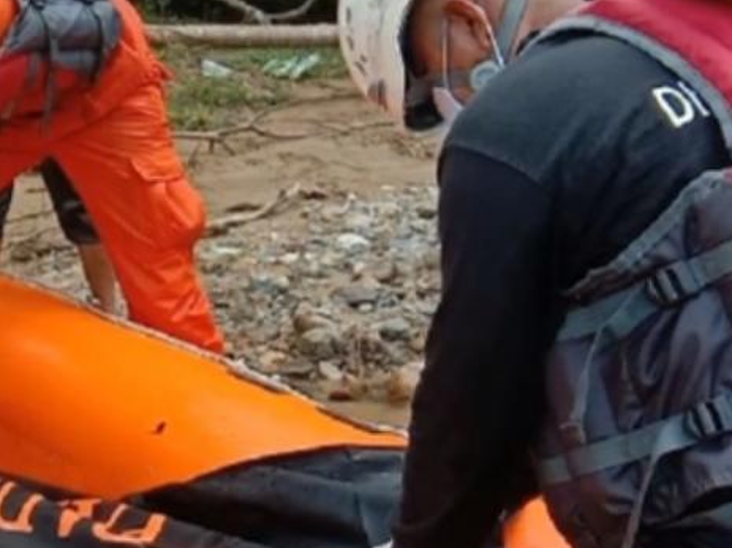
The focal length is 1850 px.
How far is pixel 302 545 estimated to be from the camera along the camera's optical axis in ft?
8.31

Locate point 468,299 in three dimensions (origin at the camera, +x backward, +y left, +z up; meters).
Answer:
(-1.56, -0.09, -0.02)

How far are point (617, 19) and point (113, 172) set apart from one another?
1872 millimetres

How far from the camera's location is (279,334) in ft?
15.3

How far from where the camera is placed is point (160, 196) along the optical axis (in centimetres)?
334

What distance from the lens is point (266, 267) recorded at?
202 inches

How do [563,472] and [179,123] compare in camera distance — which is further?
[179,123]

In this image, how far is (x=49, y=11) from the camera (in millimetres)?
3071

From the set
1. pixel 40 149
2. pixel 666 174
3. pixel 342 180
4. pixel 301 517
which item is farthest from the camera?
pixel 342 180

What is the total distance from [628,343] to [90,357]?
5.31ft

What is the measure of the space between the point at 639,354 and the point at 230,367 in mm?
1529

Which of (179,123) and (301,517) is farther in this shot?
(179,123)

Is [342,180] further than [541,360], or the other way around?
[342,180]

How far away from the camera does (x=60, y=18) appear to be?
309 centimetres

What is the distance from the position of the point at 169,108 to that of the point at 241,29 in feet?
3.04

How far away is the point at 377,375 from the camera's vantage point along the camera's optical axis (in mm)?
4378

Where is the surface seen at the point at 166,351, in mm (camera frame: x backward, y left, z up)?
(-3042, 329, -128)

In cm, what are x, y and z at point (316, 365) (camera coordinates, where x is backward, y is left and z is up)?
(-446, 12, -22)

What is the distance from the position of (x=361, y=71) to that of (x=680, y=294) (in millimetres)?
463

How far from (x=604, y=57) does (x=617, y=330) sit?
23 centimetres

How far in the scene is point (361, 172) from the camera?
6.25 m

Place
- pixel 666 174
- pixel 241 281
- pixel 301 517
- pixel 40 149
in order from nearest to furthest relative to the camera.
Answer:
pixel 666 174, pixel 301 517, pixel 40 149, pixel 241 281

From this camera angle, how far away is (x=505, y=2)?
1.76m
